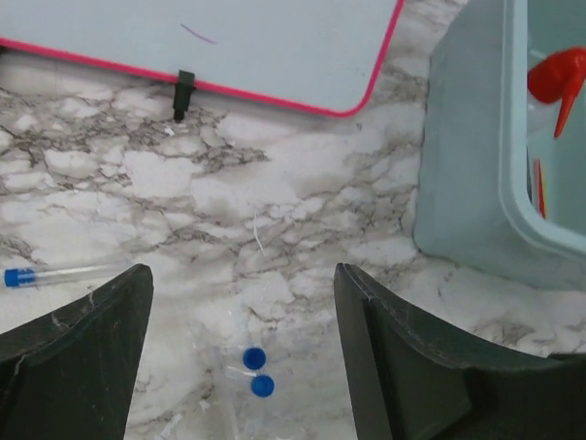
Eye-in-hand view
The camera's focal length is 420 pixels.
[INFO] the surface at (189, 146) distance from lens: 358 millimeters
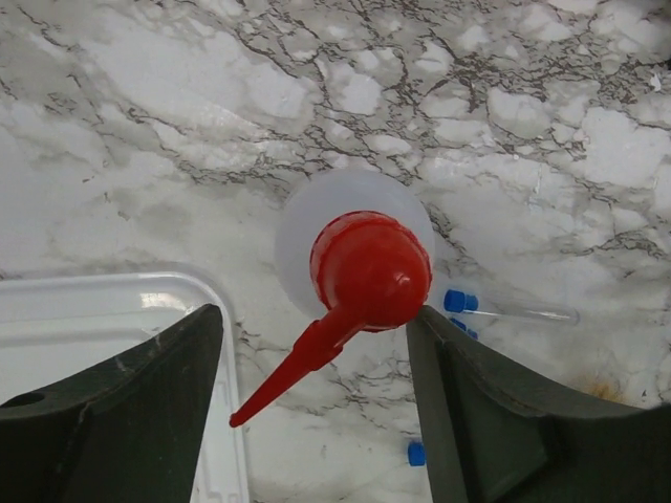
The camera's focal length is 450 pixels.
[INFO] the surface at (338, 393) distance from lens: 276 millimeters
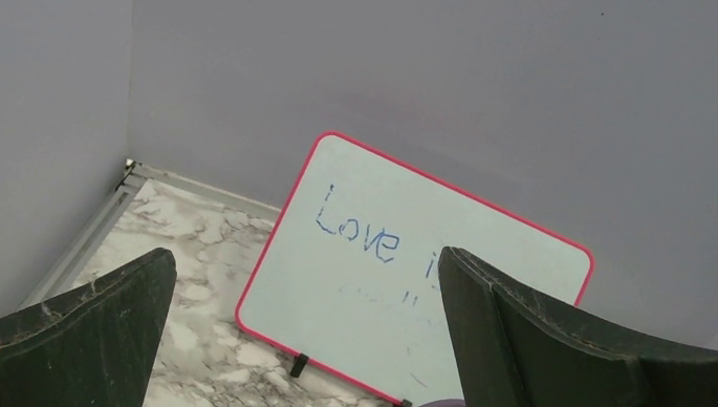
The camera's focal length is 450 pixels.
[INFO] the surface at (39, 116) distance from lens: 473 millimeters
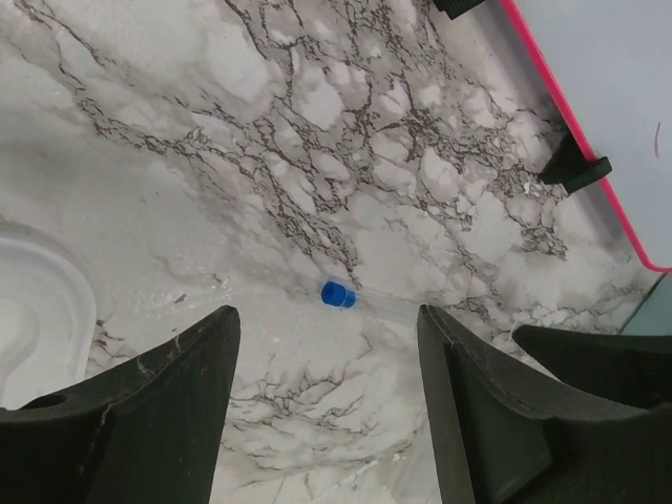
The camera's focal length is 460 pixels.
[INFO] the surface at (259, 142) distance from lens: 217 millimeters
